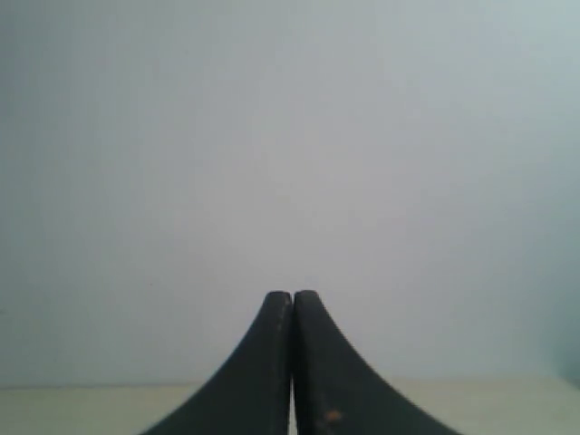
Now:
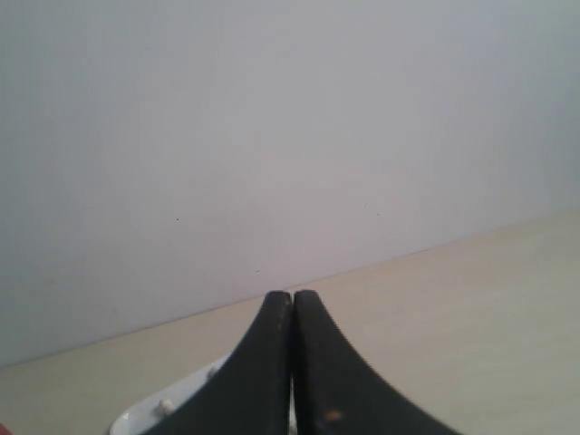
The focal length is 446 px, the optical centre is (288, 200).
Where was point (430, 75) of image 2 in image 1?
[424, 220]
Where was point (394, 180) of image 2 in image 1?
[370, 306]
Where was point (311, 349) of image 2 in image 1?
on the gripper
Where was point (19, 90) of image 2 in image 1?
[46, 129]
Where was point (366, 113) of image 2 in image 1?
[359, 237]
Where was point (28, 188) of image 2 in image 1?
[18, 220]
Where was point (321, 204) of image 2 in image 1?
hidden
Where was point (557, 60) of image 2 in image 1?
[538, 237]
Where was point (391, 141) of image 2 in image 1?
[376, 269]
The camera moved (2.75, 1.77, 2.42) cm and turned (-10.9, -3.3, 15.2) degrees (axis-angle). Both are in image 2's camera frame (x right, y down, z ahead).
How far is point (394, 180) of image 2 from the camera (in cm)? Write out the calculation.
Match in image 1: (370, 306)
Lens distortion: small
Corrected for the turn = (370, 306) rotated by (10.9, 3.3, -15.2) degrees = (408, 193)
Disparity in x = 408 - 394 = 14 px
Pixels from centre = 408 - 288 = 120 px
Depth = (focal length * move right - pixels from centre * move ahead) / disparity = (446 * 2.75 - 120 * 2.42) / 14 = (1226.5 - 290.4) / 14 = 936.1 / 14 = 66.9 cm
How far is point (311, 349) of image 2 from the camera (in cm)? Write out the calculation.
Match in image 1: it moves with the camera, so can't triangulate
Estimated depth ≈ 8.7 cm
